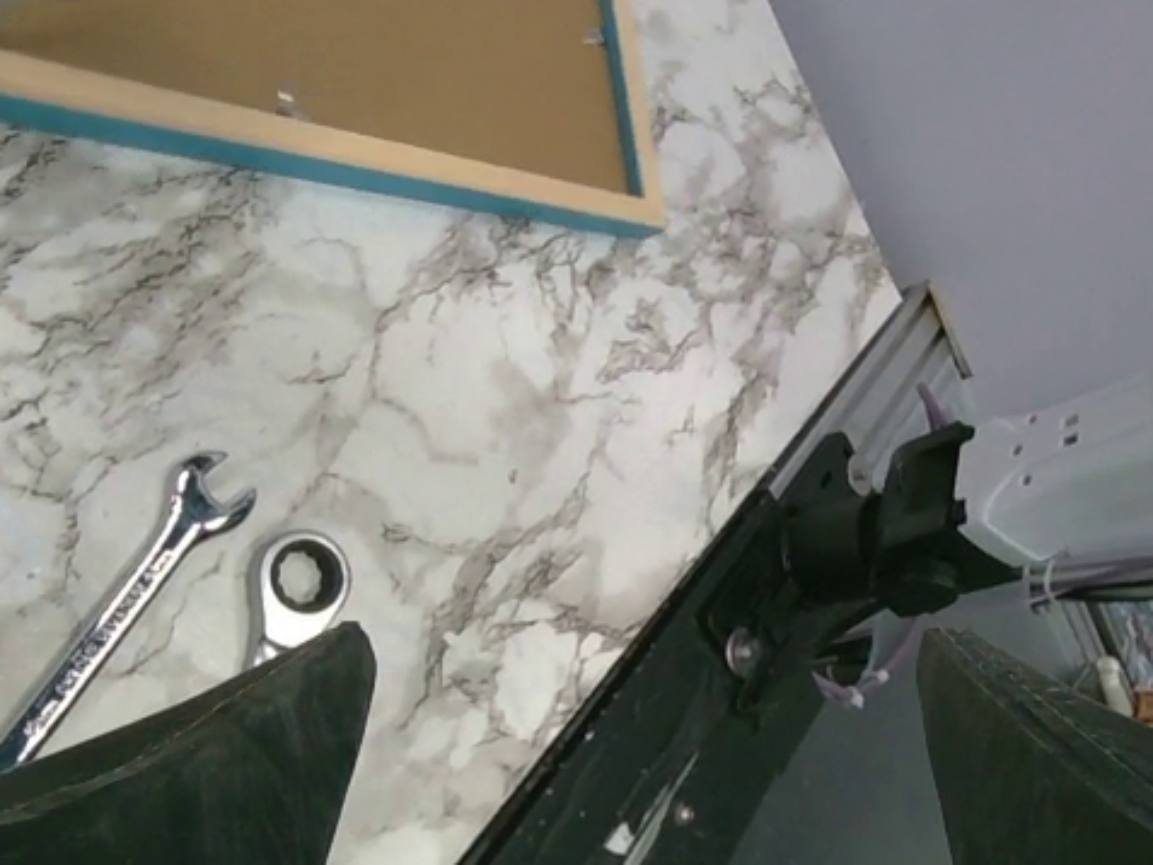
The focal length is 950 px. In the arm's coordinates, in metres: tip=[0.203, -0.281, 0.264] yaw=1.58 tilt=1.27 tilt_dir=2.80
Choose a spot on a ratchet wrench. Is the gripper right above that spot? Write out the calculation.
Ratchet wrench: at (288, 614)
Going straight down, the gripper lands at: (127, 714)
Error right in the image: about 0.047 m
Error up in the image: about 0.038 m
Image right, in the arm's axes = (cos(yaw), sin(yaw)) = (cos(1.58), sin(1.58)) = (-0.009, 1.000)
Image up, in the arm's axes = (-sin(yaw), cos(yaw)) = (-1.000, -0.009)
Move = error right * image right + error up * image up = 0.047 * (-0.009, 1.000) + 0.038 * (-1.000, -0.009) = (-0.038, 0.047) m
New position = tip + move = (0.203, -0.281) + (-0.038, 0.047) = (0.165, -0.234) m
Length of the move = sqrt((-0.038)^2 + 0.047^2) = 0.060 m
Lined up (within 0.02 m)? 0.060 >= 0.02, so no
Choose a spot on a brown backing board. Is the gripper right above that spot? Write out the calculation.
Brown backing board: at (467, 59)
Going straight down, the gripper lands at: (127, 714)
Error right in the image: about 0.102 m
Error up in the image: about 0.307 m
Image right, in the arm's axes = (cos(yaw), sin(yaw)) = (cos(1.58), sin(1.58)) = (-0.009, 1.000)
Image up, in the arm's axes = (-sin(yaw), cos(yaw)) = (-1.000, -0.009)
Move = error right * image right + error up * image up = 0.102 * (-0.009, 1.000) + 0.307 * (-1.000, -0.009) = (-0.308, 0.099) m
New position = tip + move = (0.203, -0.281) + (-0.308, 0.099) = (-0.105, -0.182) m
Length of the move = sqrt((-0.308)^2 + 0.099^2) = 0.324 m
Lined up (within 0.02 m)? 0.324 >= 0.02, so no
